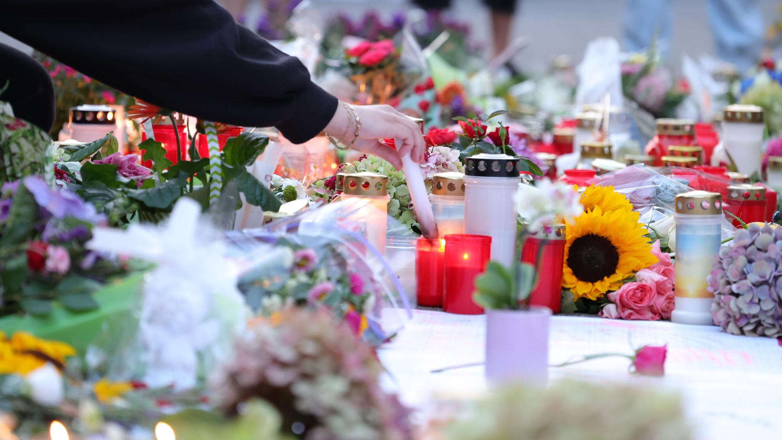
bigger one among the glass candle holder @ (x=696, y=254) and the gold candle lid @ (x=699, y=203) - The glass candle holder.
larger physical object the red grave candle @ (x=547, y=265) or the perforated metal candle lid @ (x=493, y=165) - The red grave candle.
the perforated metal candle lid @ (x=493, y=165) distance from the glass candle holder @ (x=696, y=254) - 0.3m.
